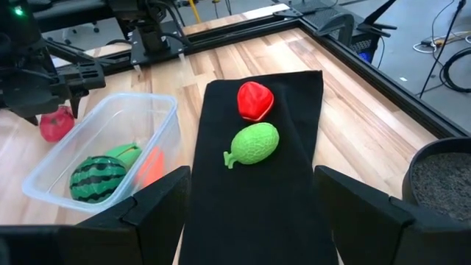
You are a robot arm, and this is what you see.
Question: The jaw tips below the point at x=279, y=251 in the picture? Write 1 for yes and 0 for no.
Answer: 0

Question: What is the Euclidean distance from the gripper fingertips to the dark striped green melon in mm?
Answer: 213

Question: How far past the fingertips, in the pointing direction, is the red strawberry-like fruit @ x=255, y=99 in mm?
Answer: 266

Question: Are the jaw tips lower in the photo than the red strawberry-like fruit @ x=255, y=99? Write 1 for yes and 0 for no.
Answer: 1

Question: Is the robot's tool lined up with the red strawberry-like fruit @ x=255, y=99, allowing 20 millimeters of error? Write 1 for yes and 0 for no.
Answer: 0

